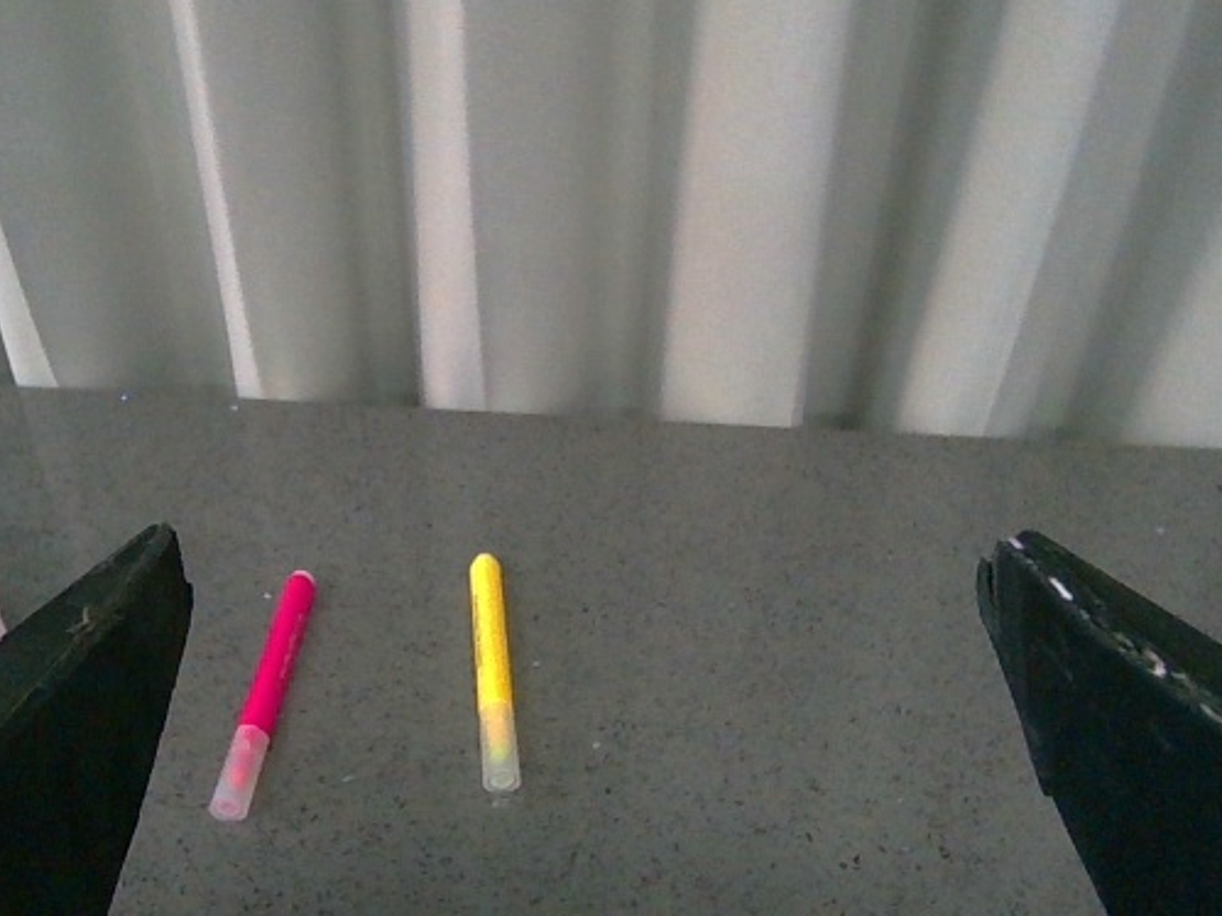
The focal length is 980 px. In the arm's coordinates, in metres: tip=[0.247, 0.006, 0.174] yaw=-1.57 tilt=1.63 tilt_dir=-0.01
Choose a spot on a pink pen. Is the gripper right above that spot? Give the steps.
Pink pen: at (258, 721)
Where the gripper would land: below the picture
Error right in the picture ≈ -0.115 m
Error up in the picture ≈ 0.223 m
Picture right, in the arm's axes = (cos(yaw), sin(yaw)) = (cos(-1.57), sin(-1.57)) = (0.001, -1.000)
Picture up, in the arm's axes = (-sin(yaw), cos(yaw)) = (1.000, 0.001)
Move = error right × picture right + error up × picture up = -0.115 × (0.001, -1.000) + 0.223 × (1.000, 0.001) = (0.223, 0.115) m
Target = tip + move = (0.247, 0.006) + (0.223, 0.115) = (0.470, 0.121) m
Length of the move = √(0.223² + 0.115²) = 0.251 m
Lined up (within 0.02 m)? 0.251 ≥ 0.02, so no
